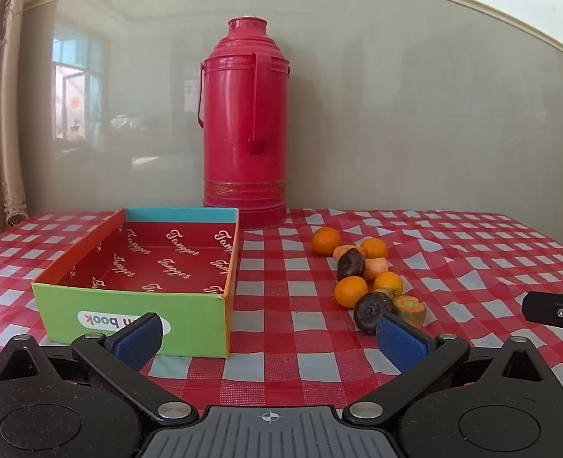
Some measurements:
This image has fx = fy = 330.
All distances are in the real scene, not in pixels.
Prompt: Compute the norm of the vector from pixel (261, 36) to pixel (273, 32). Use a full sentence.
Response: A string stretched from pixel (261, 36) to pixel (273, 32) would measure 5.3 in.

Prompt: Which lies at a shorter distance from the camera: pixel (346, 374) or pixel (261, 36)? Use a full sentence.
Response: Comparing how far pixel (346, 374) and pixel (261, 36) are from the camera, the nearer is pixel (346, 374).

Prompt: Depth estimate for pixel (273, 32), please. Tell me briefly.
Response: Pixel (273, 32) lies at roughly 22.9 in from the camera.

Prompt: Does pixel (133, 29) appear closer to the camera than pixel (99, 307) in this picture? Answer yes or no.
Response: No

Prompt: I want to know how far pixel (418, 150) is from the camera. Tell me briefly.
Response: Pixel (418, 150) sits 26.6 in from the camera.

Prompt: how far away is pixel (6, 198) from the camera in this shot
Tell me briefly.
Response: Pixel (6, 198) is at a depth of 21.4 in.

